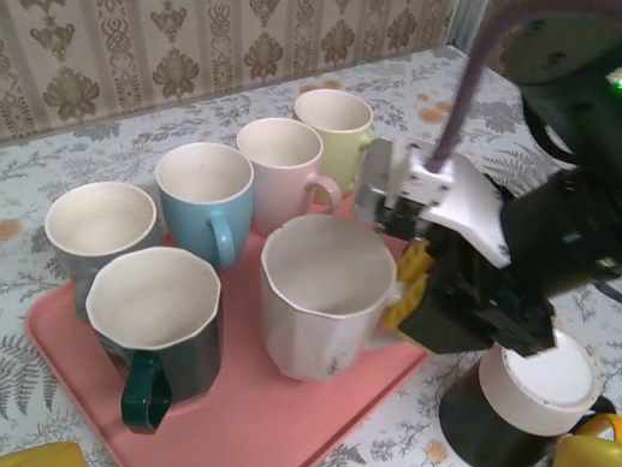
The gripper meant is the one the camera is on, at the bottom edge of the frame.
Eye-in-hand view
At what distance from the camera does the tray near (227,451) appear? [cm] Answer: 35.2
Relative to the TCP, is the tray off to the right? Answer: no
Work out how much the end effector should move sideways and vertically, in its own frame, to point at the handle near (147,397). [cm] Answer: 9.8 to the left, then 10.4 down
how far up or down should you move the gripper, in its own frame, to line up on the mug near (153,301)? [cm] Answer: 8.1 down
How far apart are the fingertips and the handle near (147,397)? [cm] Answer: 20.5
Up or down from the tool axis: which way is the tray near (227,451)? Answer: down
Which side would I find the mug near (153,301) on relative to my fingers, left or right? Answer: left
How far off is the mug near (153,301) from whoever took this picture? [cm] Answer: 33.3
